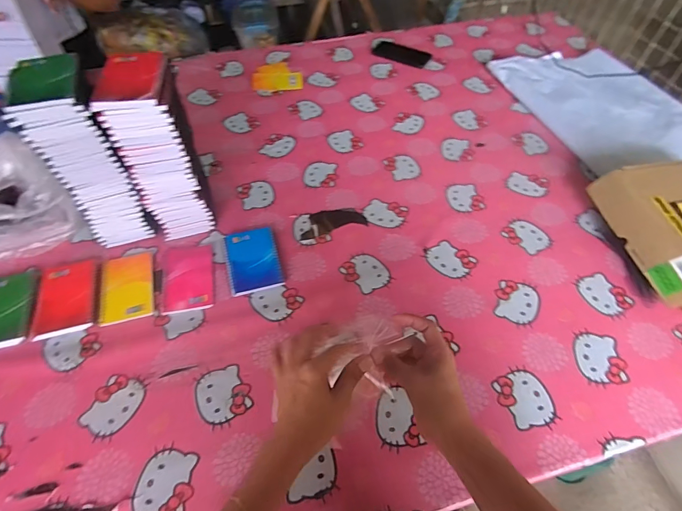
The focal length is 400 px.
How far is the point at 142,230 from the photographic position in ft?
2.426

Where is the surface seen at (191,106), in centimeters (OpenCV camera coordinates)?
(-38.5, -38.5, 101.8)

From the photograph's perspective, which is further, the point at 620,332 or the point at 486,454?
the point at 620,332

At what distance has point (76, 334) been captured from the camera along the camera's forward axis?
2.060 feet

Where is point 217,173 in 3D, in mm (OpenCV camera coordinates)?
(-273, -182, 870)

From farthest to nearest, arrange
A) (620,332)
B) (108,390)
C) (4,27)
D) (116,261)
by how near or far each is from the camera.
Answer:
(4,27), (116,261), (620,332), (108,390)

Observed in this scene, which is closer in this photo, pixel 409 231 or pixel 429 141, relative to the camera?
pixel 409 231

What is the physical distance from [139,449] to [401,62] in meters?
1.143

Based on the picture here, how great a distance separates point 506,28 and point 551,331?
3.615 ft

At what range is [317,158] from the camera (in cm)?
89.8

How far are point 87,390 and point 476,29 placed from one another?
4.699 feet

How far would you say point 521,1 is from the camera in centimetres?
156.9

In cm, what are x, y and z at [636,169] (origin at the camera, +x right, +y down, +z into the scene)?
(55.6, -16.2, 74.4)

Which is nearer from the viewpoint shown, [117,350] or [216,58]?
[117,350]

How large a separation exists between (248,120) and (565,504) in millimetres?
1484

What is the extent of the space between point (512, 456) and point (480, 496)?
0.178 metres

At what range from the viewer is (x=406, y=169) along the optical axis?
86.9cm

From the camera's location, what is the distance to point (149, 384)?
1.907 feet

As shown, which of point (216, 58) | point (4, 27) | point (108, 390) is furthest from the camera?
point (216, 58)

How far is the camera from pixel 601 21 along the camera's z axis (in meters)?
1.253

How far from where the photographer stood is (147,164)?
61.6 centimetres

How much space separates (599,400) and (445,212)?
40.7 cm

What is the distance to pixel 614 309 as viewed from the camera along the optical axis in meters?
0.663
